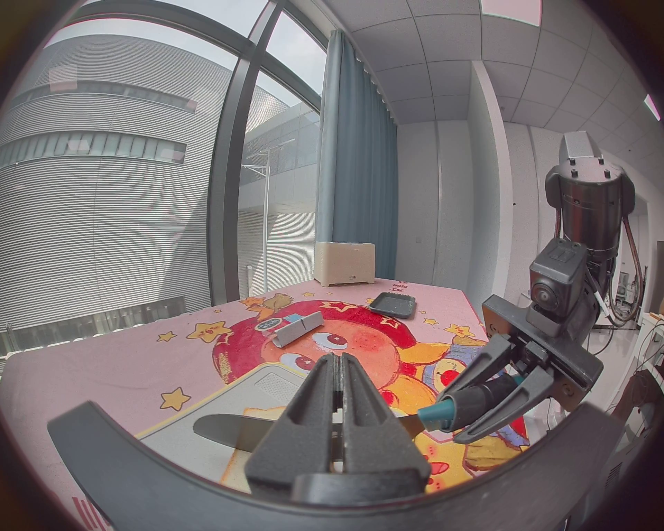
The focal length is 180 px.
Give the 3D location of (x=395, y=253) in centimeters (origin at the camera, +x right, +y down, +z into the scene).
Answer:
(95.9, -17.3, 263.5)

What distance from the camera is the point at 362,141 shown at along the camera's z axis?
4.522ft

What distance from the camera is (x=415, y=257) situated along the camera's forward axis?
2540 mm

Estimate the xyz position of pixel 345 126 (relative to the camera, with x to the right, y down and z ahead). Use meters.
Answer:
(0.091, -0.948, 1.044)

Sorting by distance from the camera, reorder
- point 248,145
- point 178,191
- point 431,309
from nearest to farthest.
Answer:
point 431,309, point 178,191, point 248,145

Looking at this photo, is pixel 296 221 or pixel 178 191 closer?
pixel 178 191

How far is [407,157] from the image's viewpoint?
7.917 ft

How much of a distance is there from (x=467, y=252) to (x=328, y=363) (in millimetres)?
2785

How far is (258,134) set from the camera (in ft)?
2.75

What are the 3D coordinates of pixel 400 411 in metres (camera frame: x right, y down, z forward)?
(0.072, 0.155, 0.150)

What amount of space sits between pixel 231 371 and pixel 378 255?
1893 mm

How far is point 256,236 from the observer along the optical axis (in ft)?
3.14

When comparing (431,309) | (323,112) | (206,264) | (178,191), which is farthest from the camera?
(323,112)

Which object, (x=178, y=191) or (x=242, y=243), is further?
(x=242, y=243)

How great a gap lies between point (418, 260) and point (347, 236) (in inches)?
72.10

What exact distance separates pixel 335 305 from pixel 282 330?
8.33 inches

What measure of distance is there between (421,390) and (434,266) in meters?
2.61

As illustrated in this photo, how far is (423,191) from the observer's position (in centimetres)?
236.6

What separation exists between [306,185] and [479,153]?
215.6 cm

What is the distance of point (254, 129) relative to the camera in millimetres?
811

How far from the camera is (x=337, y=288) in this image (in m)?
0.63

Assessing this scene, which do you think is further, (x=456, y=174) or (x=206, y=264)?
(x=456, y=174)

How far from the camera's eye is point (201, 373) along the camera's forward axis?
7.12 inches
